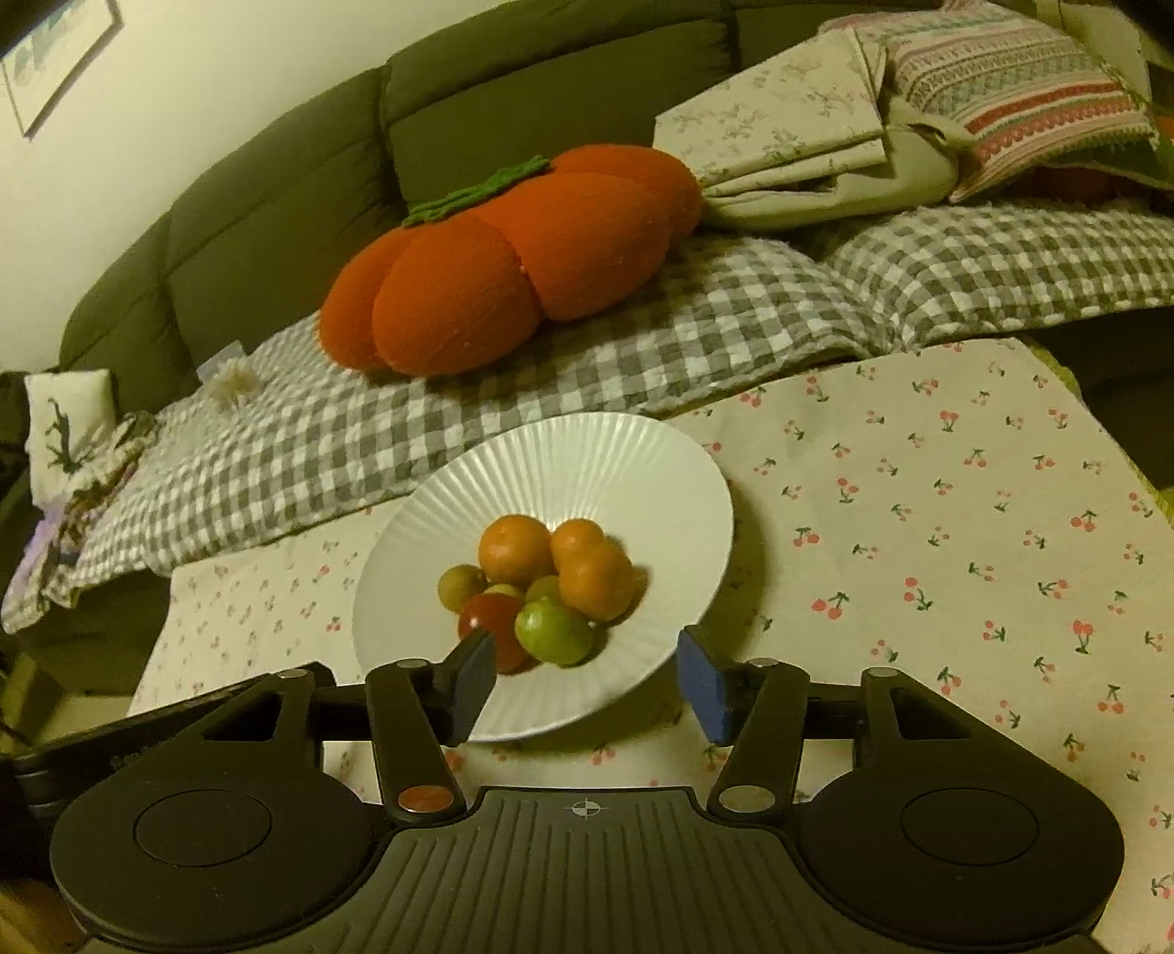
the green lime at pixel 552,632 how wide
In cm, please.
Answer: approximately 3.5 cm
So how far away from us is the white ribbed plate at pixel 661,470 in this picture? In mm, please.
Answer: approximately 299 mm
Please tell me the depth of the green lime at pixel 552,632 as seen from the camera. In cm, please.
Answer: approximately 22.9 cm
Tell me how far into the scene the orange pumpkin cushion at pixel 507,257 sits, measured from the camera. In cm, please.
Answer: approximately 34.8 cm
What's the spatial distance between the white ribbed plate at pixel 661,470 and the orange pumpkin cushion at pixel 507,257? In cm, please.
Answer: approximately 18.7 cm
